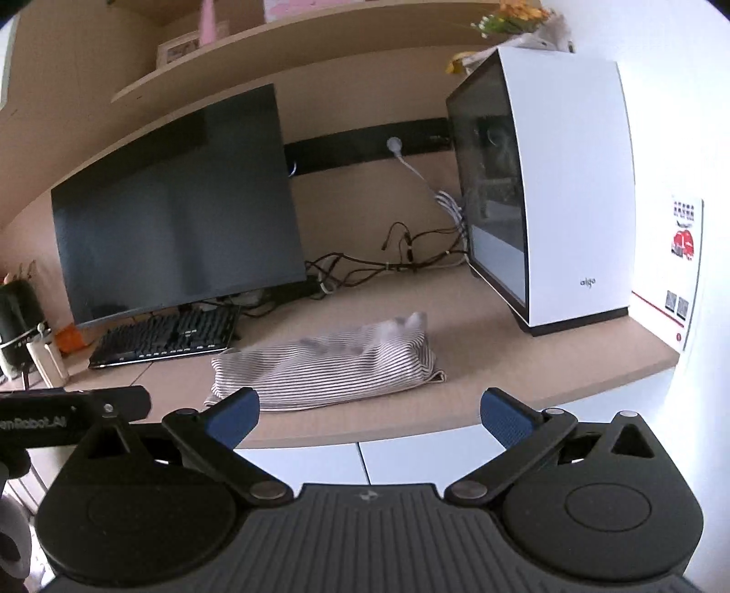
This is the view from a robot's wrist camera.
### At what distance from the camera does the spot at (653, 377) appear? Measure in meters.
I'd estimate 0.343 m.

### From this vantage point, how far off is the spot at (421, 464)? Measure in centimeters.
Its depth is about 38.9 cm.

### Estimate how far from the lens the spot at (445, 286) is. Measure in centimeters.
Somewhere near 72.8 cm.

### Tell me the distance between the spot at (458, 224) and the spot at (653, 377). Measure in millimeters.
Around 572 mm, point to point.

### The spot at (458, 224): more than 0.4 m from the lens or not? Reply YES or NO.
YES

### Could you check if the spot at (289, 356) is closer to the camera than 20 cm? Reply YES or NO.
NO

